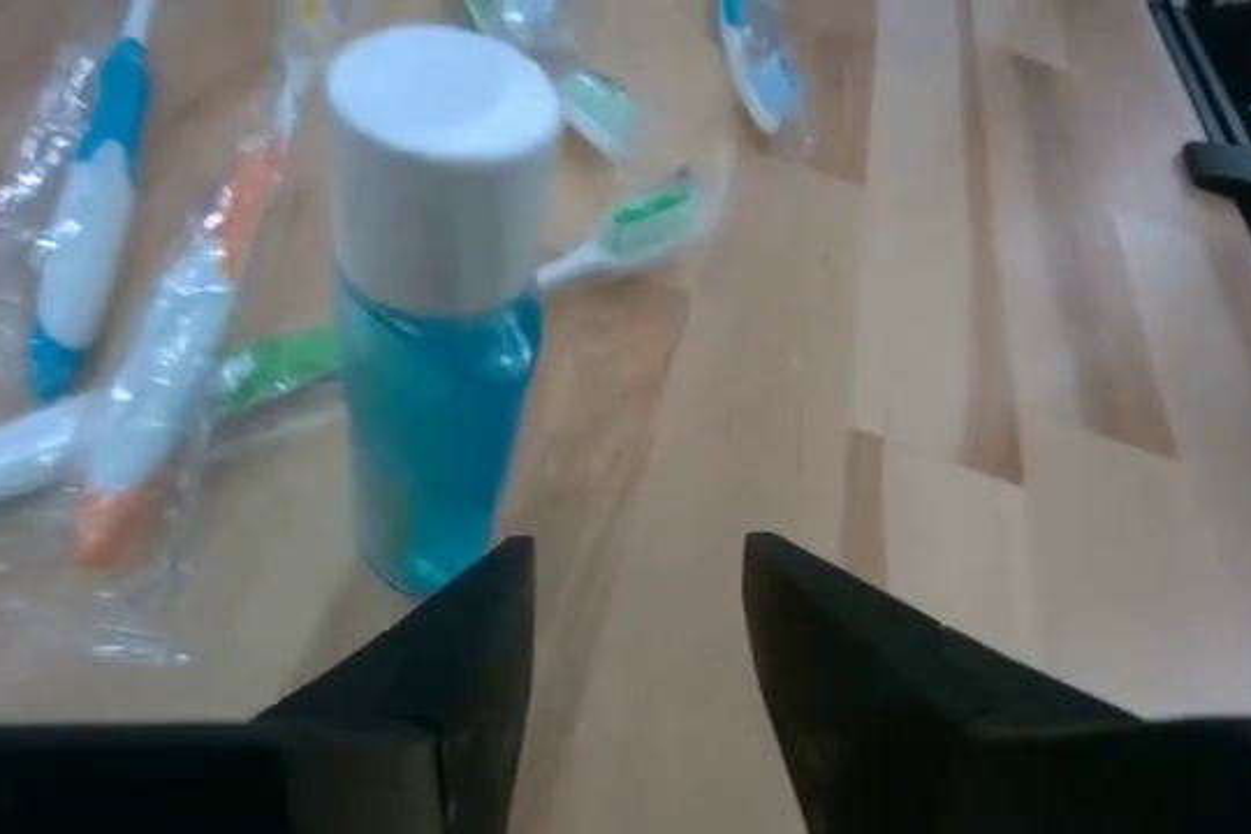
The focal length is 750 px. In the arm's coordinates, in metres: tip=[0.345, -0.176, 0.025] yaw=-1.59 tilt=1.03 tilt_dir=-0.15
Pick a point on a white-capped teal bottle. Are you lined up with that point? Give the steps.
White-capped teal bottle: at (443, 105)
Spot straight below the gripper: (600, 639)
Gap right in the picture ~ -0.034 m
Gap up in the picture ~ 0.012 m
Picture right, in the arm's axes = (cos(yaw), sin(yaw)) = (cos(-1.59), sin(-1.59)) = (-0.019, -1.000)
Picture up, in the arm's axes = (-sin(yaw), cos(yaw)) = (1.000, -0.019)
Move = gap right * picture right + gap up * picture up = -0.034 * (-0.019, -1.000) + 0.012 * (1.000, -0.019) = (0.013, 0.034) m
New position = tip + move = (0.345, -0.176) + (0.013, 0.034) = (0.358, -0.142) m
Length of the move = sqrt(0.013**2 + 0.034**2) = 0.036 m
Lined up (within 0.02 m)? 0.036 >= 0.02, so no
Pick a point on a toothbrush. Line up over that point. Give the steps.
Toothbrush: at (93, 211)
Spot straight below the gripper: (600, 639)
Gap right in the picture ~ -0.114 m
Gap up in the picture ~ 0.085 m
Picture right, in the arm's axes = (cos(yaw), sin(yaw)) = (cos(-1.59), sin(-1.59)) = (-0.019, -1.000)
Picture up, in the arm's axes = (-sin(yaw), cos(yaw)) = (1.000, -0.019)
Move = gap right * picture right + gap up * picture up = -0.114 * (-0.019, -1.000) + 0.085 * (1.000, -0.019) = (0.087, 0.112) m
New position = tip + move = (0.345, -0.176) + (0.087, 0.112) = (0.432, -0.064) m
Length of the move = sqrt(0.087**2 + 0.112**2) = 0.142 m
Lined up before moving (within 0.02 m)? 0.142 >= 0.02, so no
